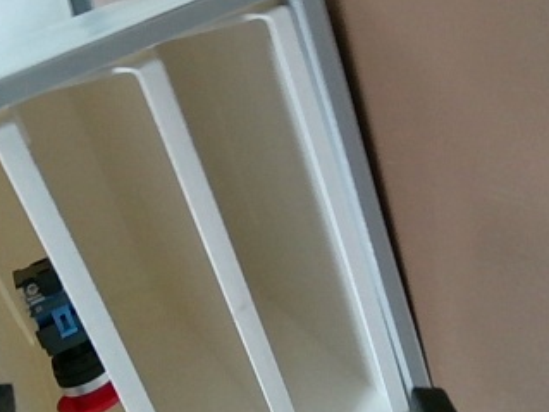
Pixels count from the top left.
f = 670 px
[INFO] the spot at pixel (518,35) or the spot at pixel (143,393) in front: the spot at pixel (518,35)
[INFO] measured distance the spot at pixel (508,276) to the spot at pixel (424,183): 5.7 centimeters
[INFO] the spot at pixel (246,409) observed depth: 44.6 centimeters
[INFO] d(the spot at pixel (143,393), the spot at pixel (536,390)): 17.9 centimeters
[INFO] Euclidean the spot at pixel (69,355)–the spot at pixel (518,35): 24.6 centimeters
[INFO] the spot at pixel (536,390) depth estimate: 30.3 centimeters
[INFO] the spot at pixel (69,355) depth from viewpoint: 32.6 centimeters
